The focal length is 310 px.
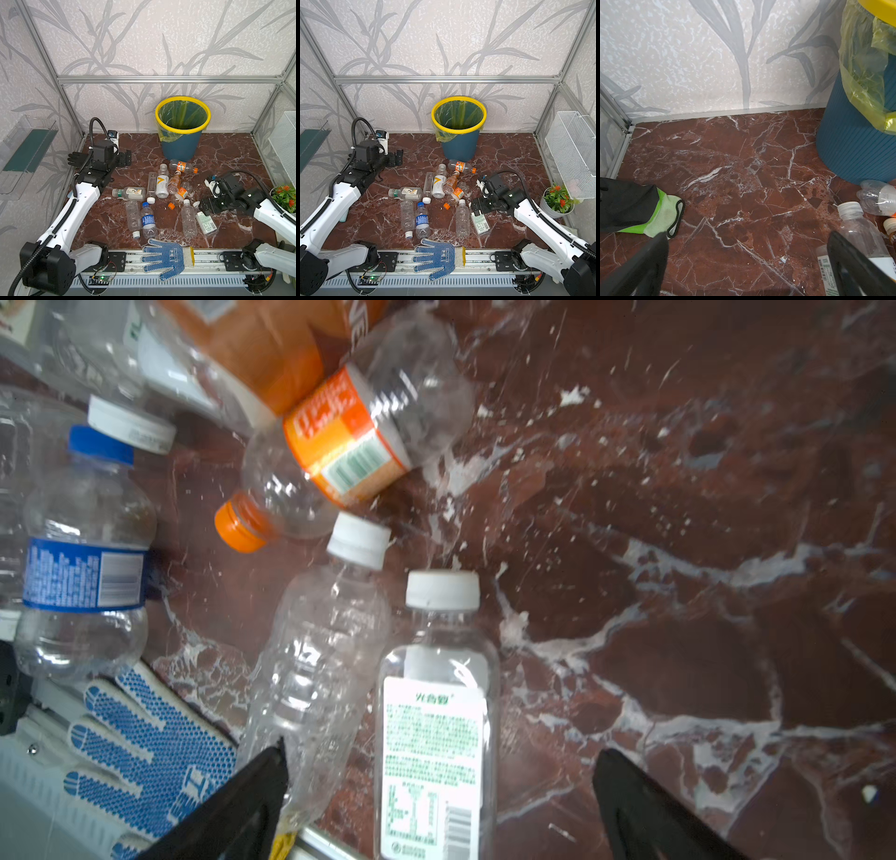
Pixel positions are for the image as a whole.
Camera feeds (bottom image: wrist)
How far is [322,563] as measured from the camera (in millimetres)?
221

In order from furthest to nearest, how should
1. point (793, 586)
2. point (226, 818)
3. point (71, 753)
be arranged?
point (71, 753) → point (793, 586) → point (226, 818)

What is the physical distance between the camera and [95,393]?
193 millimetres

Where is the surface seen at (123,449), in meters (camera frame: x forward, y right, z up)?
(0.215, -0.213, 0.085)

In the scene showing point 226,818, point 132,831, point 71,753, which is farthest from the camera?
point 71,753

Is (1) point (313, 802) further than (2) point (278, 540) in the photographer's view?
No

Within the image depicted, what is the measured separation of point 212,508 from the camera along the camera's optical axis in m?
0.237

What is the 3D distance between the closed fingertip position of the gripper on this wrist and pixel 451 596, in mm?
80

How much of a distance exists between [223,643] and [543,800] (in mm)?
246

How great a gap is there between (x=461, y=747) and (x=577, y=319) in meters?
0.227

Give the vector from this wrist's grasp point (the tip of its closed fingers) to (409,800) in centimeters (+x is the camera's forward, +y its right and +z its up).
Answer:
(7.4, -1.3, -5.8)

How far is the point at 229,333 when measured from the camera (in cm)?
12.3

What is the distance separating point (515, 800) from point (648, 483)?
7.54 inches

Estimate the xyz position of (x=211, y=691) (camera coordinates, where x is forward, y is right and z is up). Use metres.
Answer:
(0.243, -0.173, -0.079)

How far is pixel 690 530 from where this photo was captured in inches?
6.66

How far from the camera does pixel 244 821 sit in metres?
0.075

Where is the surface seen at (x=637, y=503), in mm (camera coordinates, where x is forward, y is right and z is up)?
(174, 111, 40)

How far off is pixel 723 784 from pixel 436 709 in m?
0.161

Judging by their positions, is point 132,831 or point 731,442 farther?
point 132,831

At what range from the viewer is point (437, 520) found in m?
0.200

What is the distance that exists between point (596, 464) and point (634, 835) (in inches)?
6.39

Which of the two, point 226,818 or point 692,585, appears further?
point 692,585

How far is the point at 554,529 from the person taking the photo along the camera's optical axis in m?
0.184

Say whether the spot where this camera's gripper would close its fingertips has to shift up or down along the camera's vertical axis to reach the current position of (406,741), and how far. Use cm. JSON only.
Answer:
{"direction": "down", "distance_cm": 2.9}

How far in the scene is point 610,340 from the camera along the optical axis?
0.173m

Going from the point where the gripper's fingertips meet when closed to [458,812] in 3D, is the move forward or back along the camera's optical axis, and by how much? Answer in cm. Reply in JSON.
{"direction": "forward", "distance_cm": 6.9}

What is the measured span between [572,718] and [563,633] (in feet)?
0.155
